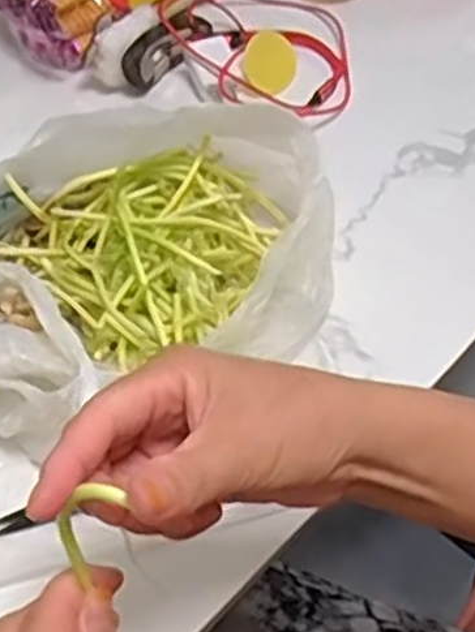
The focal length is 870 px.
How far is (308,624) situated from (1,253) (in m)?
0.335

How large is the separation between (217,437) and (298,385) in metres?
0.040

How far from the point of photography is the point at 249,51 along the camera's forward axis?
72.5cm

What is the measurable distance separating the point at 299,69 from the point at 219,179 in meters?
0.249

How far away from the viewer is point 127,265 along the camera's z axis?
1.763 feet

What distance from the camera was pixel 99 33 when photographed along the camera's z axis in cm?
71.0

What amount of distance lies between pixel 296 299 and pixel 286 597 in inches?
9.75

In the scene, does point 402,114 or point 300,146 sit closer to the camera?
point 300,146

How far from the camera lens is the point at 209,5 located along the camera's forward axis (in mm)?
778

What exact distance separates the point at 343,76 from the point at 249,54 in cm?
8.5

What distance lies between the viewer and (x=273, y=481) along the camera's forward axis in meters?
0.316

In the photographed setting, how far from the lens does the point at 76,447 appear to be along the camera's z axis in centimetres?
30.0

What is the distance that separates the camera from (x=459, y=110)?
0.864 meters

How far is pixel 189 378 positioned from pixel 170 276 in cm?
22.1

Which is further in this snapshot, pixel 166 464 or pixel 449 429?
pixel 449 429

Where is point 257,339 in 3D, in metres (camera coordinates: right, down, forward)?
(0.012, 0.014, 0.521)

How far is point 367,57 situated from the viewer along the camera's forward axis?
0.870m

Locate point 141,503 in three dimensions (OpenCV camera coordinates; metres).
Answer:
(-0.031, 0.060, 0.277)

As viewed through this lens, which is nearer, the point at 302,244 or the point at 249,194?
the point at 302,244

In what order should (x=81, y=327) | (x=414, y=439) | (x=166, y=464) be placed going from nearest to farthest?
(x=166, y=464) → (x=414, y=439) → (x=81, y=327)

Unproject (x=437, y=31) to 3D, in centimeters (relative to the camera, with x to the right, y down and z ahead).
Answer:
(19.7, -28.0, 84.7)

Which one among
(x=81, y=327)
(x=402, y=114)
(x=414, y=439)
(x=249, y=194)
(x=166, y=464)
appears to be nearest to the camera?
(x=166, y=464)

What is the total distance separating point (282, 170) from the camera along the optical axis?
591 millimetres
